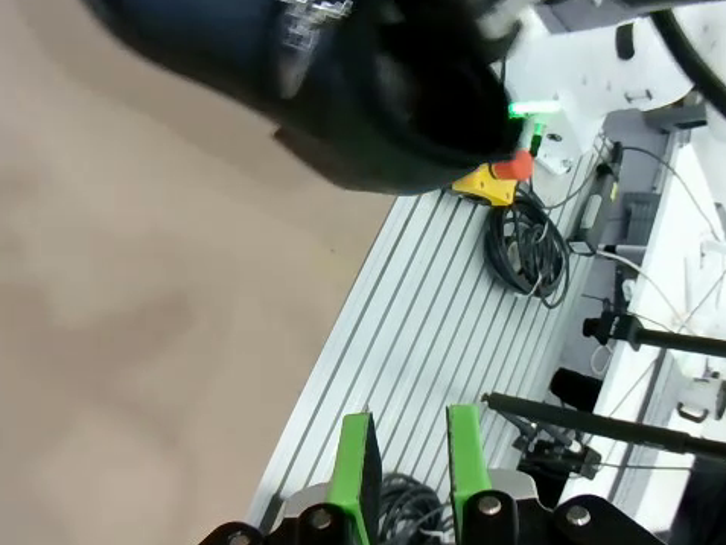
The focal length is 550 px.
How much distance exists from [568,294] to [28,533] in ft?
2.68

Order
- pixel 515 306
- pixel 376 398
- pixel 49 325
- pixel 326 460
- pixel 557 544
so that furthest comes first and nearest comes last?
pixel 515 306, pixel 376 398, pixel 326 460, pixel 49 325, pixel 557 544

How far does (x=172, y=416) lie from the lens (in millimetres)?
342

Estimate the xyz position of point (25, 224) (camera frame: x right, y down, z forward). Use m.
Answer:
(-0.196, -0.029, 0.277)

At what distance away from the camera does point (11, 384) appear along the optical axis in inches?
10.82

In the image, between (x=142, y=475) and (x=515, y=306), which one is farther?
(x=515, y=306)

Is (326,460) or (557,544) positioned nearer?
(557,544)

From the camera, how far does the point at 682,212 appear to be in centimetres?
94.8

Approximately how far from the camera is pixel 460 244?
69.9cm

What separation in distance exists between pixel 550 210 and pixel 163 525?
68.3cm

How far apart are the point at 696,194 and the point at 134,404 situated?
109.8 centimetres

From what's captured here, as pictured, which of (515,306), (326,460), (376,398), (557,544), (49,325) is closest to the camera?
(557,544)

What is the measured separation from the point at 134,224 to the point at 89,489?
0.17 metres

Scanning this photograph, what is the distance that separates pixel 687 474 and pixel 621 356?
0.65m

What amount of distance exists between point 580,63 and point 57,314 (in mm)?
613

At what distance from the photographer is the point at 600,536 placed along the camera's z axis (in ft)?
0.27

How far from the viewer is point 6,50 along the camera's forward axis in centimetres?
25.7

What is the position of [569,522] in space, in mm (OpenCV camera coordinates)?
(37, 46, 89)

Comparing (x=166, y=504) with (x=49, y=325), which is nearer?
(x=49, y=325)

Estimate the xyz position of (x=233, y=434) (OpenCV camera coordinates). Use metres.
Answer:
(-0.092, 0.113, 0.370)

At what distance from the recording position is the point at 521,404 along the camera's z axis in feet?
2.08

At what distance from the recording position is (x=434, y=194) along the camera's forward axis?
666 mm

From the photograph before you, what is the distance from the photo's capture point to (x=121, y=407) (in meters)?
0.32
